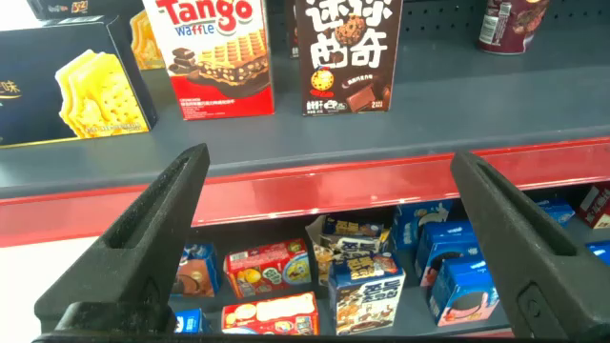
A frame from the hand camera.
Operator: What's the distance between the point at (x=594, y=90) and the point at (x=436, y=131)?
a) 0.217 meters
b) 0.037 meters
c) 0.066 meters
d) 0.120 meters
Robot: a
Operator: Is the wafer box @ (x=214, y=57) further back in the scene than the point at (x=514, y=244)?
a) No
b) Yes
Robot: b
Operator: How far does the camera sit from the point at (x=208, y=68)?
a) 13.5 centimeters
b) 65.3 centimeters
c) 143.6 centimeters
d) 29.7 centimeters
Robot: d
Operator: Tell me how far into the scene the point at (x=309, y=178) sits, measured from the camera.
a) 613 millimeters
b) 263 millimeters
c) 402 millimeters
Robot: b
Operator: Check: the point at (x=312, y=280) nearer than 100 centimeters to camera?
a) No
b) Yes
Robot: b
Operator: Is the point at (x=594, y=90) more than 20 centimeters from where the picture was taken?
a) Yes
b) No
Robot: a
